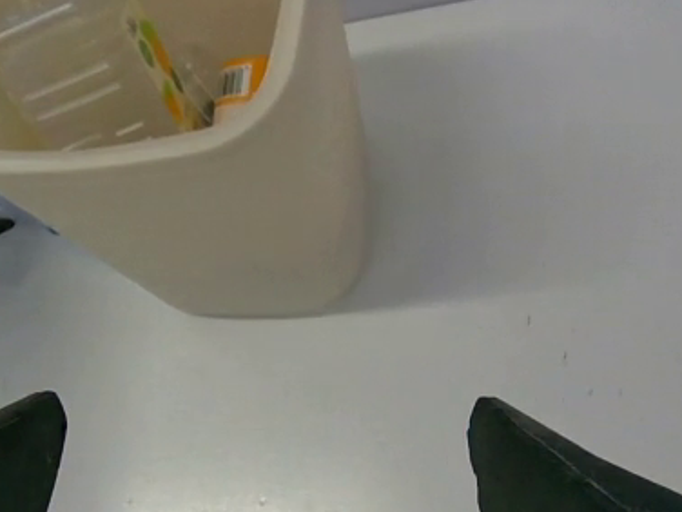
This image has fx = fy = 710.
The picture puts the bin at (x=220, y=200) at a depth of 35.8 cm.
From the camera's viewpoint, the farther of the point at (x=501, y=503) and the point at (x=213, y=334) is the point at (x=213, y=334).
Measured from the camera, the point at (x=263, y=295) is 50.1 cm away.
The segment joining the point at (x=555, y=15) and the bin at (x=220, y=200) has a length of 39.5 cm.
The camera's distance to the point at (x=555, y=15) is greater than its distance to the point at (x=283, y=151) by 27.9 cm.
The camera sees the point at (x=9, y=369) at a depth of 59.1 cm.
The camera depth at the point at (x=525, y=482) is 11.4 cm.
